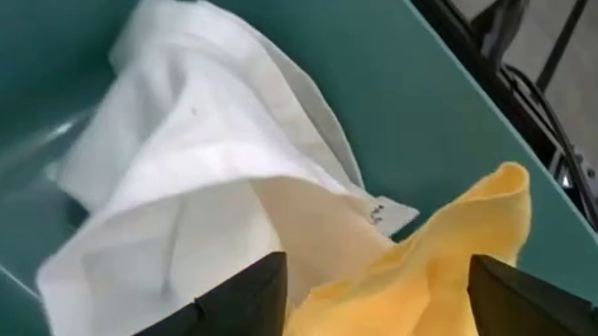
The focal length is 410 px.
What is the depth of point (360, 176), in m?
0.23
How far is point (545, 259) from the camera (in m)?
0.20
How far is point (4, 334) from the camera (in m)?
0.17
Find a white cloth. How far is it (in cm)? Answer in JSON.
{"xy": [204, 173], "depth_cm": 11.8}
